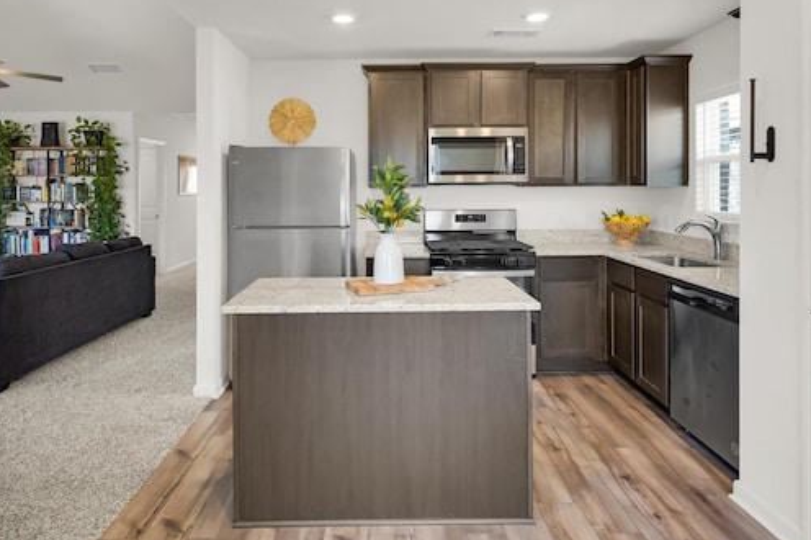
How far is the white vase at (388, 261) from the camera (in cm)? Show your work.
Opposite edges: (389, 232), (389, 284)
Actual size ≈ 22.5 cm
Size in the image = 284 - 232 = 52 px
Focal length ≈ 560 px
Distance = focal length * actual size / size in the image = 560 * 22.5 / 52 = 242.3 cm
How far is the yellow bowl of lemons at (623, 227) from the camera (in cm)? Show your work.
Opposite edges: (602, 222), (650, 222)
Actual size ≈ 36.6 cm
Size in the image = 650 - 602 = 48 px
Distance = focal length * actual size / size in the image = 560 * 36.6 / 48 = 427.0 cm
